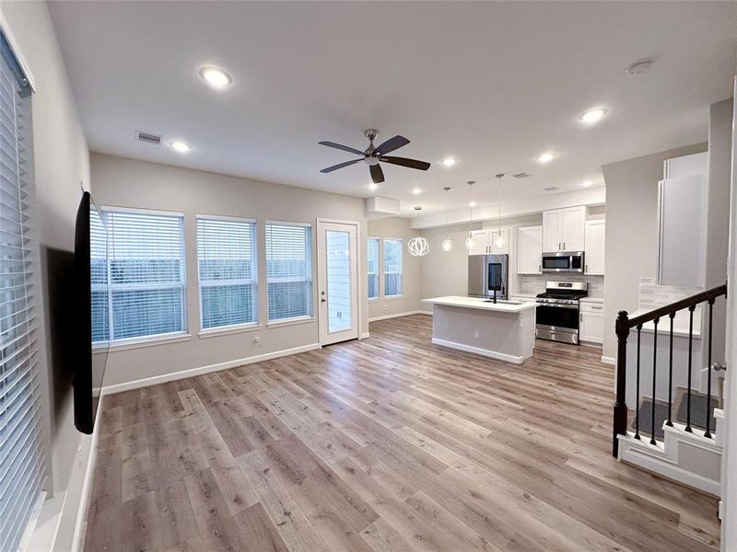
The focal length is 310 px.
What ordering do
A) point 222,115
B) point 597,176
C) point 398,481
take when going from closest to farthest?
point 398,481
point 222,115
point 597,176

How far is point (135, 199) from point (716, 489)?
5.92 meters

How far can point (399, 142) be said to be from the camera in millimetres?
2520

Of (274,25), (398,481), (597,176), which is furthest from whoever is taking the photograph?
(597,176)

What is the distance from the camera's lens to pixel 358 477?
2195mm

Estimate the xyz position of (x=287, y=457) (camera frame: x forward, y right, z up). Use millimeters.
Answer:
(2441, -644, -1453)

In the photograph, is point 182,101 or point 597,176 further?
point 597,176

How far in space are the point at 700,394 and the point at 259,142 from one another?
4893 millimetres

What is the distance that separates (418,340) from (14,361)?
5578 millimetres

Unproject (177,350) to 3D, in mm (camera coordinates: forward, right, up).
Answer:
(4109, -2569, -997)

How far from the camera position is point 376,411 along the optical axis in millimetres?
3166

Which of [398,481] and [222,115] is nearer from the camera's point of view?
[398,481]

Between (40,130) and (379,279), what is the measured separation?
289 inches

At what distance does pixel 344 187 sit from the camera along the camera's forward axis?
5.26 m

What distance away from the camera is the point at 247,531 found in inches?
70.3

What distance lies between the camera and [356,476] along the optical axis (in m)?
2.21

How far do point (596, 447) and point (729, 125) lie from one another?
9.51 feet

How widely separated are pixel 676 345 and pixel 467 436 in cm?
224

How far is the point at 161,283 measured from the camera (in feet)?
13.2

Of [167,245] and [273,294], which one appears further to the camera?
[273,294]

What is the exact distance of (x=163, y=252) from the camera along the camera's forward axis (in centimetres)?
406

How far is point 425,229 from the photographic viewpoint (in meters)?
9.29

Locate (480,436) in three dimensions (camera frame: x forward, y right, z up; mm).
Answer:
(2688, 984, -1413)
